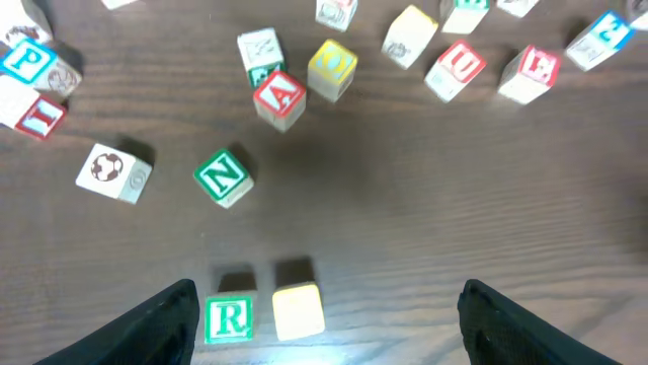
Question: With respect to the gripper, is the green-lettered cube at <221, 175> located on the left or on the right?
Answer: left

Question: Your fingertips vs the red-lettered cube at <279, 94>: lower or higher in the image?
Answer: lower

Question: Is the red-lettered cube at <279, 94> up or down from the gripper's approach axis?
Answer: up

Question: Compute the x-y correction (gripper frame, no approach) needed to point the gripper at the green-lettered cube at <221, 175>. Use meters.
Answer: left by 0.073 m, then down by 0.024 m

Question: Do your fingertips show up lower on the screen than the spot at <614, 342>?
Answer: no

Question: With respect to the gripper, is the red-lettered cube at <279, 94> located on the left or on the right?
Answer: left

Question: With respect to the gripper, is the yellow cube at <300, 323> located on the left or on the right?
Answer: left

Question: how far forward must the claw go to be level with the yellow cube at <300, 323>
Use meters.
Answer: around 0.080 m

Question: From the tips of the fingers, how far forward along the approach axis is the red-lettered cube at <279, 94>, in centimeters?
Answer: around 17.8 cm

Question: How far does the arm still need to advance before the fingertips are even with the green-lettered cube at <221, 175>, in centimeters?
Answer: around 13.7 cm

